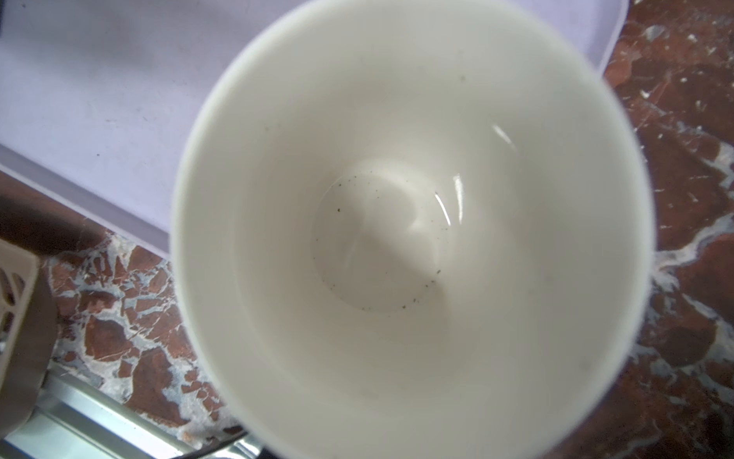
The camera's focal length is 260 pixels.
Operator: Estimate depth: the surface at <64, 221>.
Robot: I'd estimate 137 mm.
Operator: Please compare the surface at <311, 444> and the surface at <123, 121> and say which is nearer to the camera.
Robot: The surface at <311, 444>, by the look of it.
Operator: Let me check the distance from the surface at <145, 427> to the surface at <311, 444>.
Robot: I get 146 mm.
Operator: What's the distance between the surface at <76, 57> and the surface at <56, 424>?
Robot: That's roughly 185 mm.
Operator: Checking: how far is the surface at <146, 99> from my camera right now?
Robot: I'd say 138 mm.
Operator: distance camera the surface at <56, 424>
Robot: Estimated at 130 mm.
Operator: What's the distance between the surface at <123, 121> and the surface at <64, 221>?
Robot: Roughly 60 mm in a straight line.
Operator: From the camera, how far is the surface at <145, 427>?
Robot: 131 mm from the camera.
